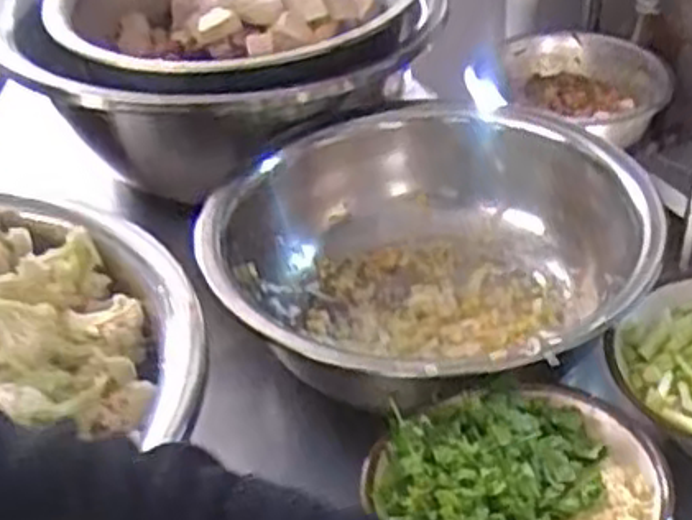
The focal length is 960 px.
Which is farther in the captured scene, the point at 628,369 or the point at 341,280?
the point at 341,280

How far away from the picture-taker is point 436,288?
33.54 inches

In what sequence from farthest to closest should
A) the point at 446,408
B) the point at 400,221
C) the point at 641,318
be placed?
the point at 400,221 → the point at 641,318 → the point at 446,408

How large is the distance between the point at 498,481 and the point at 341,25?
603 mm

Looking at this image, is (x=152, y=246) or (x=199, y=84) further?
(x=199, y=84)

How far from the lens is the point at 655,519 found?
534 mm

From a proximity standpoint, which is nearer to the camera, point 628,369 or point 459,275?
point 628,369

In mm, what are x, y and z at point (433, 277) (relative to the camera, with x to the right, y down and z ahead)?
(80, 16, 871)

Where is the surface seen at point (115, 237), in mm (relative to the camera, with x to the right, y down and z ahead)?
(-153, -13, 678)

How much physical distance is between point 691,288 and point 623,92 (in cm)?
142.5

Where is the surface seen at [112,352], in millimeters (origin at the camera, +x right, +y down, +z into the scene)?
(-145, 60, 622)

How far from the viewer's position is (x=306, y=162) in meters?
0.892

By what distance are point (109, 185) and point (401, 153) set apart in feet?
0.932

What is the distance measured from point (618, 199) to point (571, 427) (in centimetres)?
23.1

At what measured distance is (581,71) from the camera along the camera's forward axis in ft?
6.491

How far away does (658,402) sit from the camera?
0.617 meters

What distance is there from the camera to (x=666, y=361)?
656 millimetres

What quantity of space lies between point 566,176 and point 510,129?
61 mm

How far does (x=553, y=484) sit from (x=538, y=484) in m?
0.013

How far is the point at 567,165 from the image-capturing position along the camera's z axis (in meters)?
0.786

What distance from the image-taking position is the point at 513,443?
1.907 ft

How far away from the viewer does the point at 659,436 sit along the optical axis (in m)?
0.694

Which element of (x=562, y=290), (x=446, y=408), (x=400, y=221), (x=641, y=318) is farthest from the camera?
(x=400, y=221)
